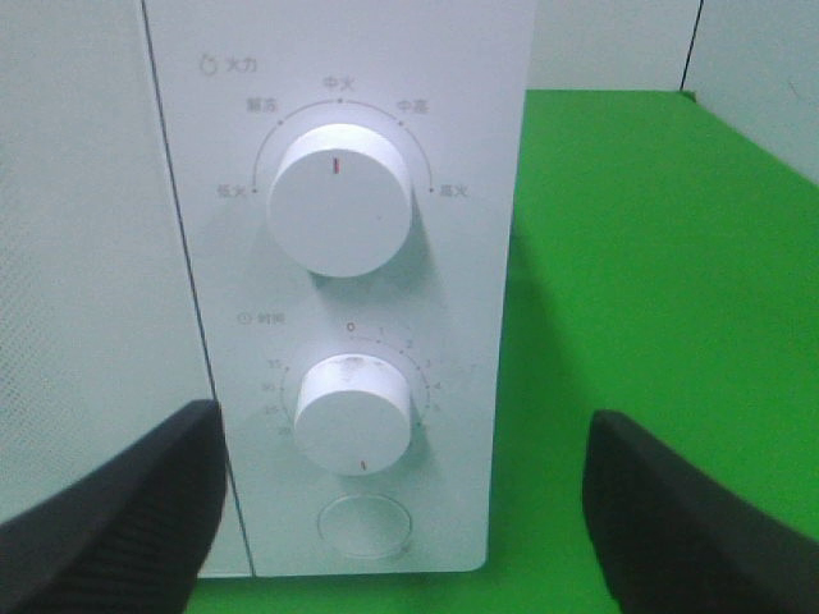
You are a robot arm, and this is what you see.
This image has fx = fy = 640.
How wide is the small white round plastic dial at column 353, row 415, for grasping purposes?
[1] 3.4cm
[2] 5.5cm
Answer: [1] 3.4cm
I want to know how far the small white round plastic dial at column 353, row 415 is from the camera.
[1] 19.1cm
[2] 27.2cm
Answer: [1] 19.1cm
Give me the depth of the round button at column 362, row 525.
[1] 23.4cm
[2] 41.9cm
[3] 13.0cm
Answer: [1] 23.4cm
